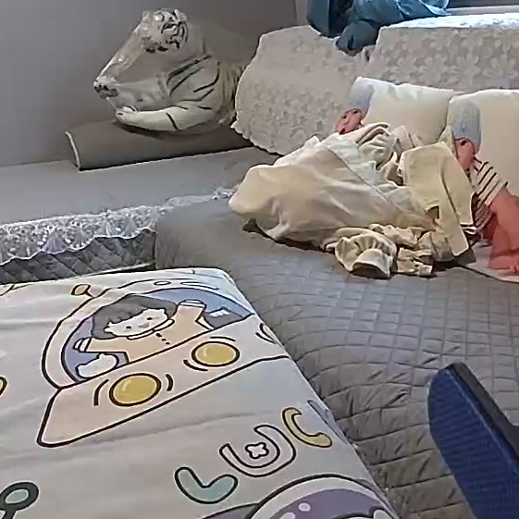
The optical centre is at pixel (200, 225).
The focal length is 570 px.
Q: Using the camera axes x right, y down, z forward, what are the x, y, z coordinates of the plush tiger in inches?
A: [-6.1, -20.7, 90.7]
